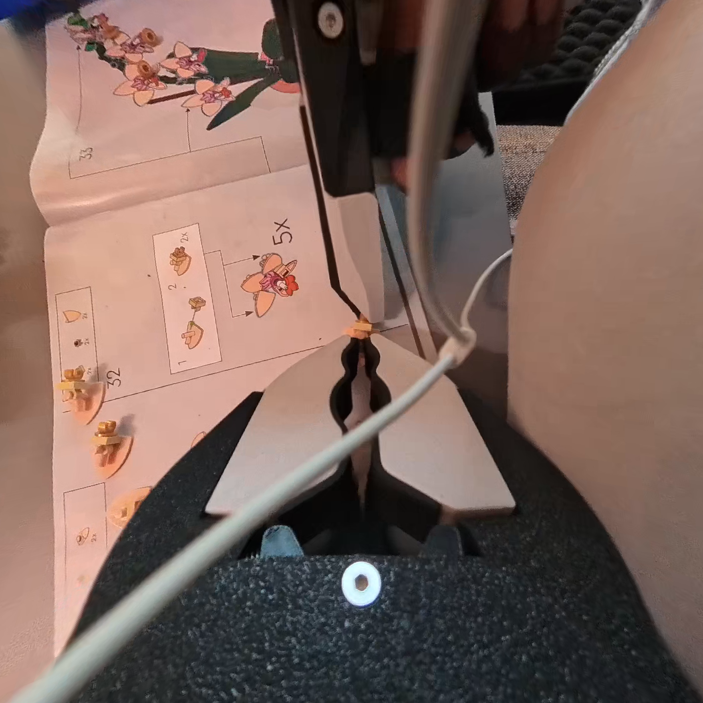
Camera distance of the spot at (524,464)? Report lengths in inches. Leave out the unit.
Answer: 2.8
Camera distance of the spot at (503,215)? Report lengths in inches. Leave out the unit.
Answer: 6.3
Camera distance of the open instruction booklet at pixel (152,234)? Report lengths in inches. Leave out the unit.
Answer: 6.8
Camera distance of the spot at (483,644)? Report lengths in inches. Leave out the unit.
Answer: 1.6
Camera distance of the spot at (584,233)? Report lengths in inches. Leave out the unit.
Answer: 2.7
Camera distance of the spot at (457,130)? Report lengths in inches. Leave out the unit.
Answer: 4.1
